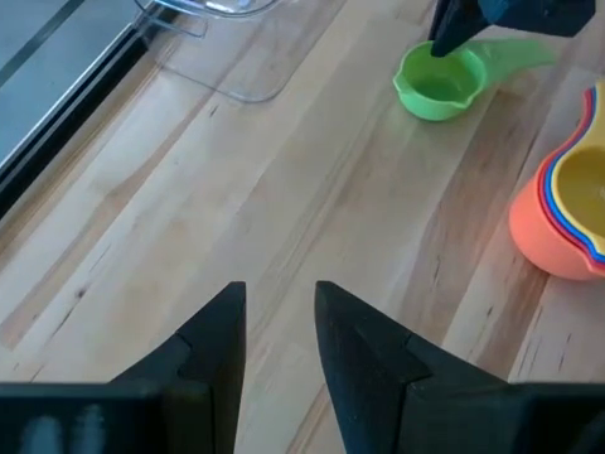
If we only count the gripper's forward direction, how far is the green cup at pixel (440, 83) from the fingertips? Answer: About 10.7 inches, forward only.
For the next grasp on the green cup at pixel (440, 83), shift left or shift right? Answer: Right, judging by the image.
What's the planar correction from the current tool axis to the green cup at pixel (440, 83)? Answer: It's 6.0 inches to the right and 2.2 inches up in the gripper's frame.
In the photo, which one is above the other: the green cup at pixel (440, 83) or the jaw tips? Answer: The green cup at pixel (440, 83) appears above the jaw tips in the photo.
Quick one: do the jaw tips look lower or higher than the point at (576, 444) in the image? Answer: In the image, the jaw tips appear higher than the point at (576, 444).
